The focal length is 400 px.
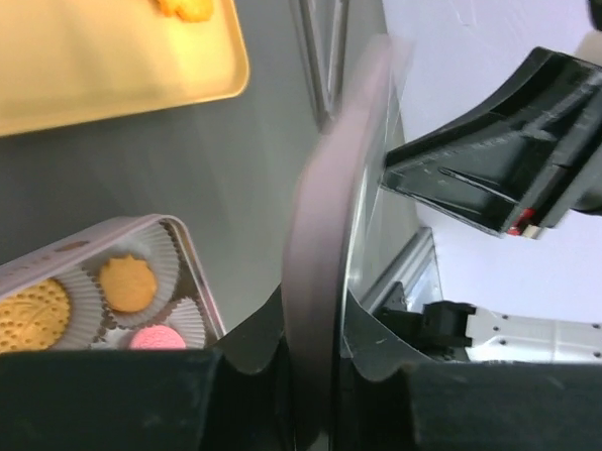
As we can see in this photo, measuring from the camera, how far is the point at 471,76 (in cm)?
69.8

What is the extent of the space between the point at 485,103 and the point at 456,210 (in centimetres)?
7.2

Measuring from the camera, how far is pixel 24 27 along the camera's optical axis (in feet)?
0.819

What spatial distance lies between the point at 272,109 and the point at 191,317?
0.245 m

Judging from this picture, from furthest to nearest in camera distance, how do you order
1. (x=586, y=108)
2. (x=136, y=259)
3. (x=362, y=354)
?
(x=136, y=259) → (x=586, y=108) → (x=362, y=354)

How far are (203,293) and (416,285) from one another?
56.7 cm

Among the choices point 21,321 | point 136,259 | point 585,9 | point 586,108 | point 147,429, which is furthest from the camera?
point 585,9

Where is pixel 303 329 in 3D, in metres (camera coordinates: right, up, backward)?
(0.001, -0.022, -0.082)

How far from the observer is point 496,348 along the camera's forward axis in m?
0.517

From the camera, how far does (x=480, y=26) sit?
0.662 meters

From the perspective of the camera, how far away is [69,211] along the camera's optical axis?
0.270 m

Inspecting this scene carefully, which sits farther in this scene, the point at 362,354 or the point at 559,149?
the point at 559,149

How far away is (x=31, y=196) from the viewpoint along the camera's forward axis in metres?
0.253

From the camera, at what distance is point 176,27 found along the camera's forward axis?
1.109 ft

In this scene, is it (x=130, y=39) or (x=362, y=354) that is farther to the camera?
(x=130, y=39)

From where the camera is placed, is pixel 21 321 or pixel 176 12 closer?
pixel 21 321

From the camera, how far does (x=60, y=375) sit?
34 millimetres

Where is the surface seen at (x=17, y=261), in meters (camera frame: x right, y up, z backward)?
(-0.172, -0.022, -0.241)

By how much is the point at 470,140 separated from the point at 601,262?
65.8 cm

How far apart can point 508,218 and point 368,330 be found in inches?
7.11

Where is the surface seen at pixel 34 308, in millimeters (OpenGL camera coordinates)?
(-159, -50, -236)

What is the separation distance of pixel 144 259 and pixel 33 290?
7.4 centimetres

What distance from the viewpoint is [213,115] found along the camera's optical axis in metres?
0.373
